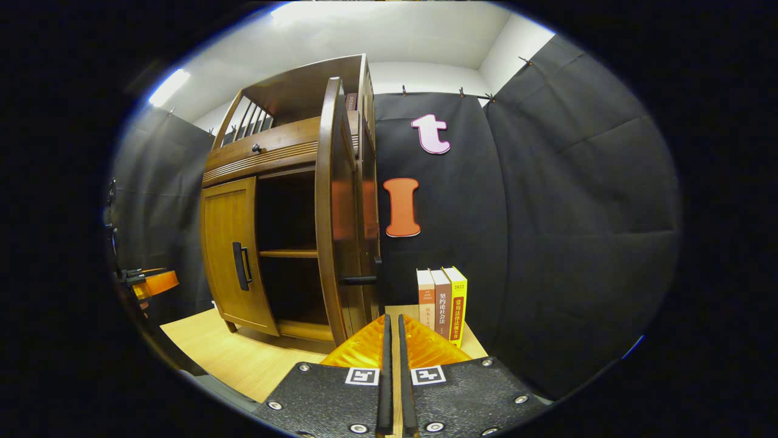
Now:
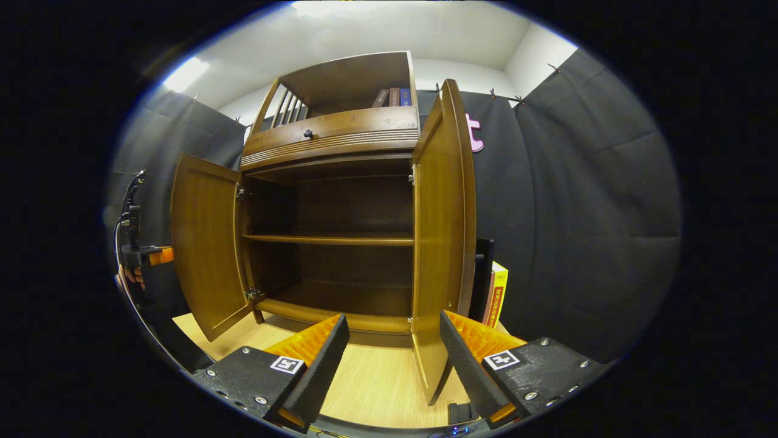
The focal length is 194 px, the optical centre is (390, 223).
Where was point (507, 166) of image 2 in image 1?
[476, 166]
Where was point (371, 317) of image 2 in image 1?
[325, 326]
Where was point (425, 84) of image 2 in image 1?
[391, 87]
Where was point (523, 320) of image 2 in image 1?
[503, 327]
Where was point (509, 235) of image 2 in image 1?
[480, 238]
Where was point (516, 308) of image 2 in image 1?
[495, 312]
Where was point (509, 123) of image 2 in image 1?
[478, 122]
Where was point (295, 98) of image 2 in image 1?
[259, 110]
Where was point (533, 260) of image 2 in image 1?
[508, 262]
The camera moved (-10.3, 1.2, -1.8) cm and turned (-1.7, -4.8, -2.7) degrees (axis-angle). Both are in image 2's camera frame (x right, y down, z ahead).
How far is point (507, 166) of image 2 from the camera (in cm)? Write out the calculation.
In image 1: (476, 166)
Lens distortion: too large to triangulate
Depth ≈ 91.3 cm
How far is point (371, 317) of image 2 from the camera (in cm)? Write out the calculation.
In image 1: (325, 326)
Lens distortion: too large to triangulate
Depth ≈ 54.8 cm
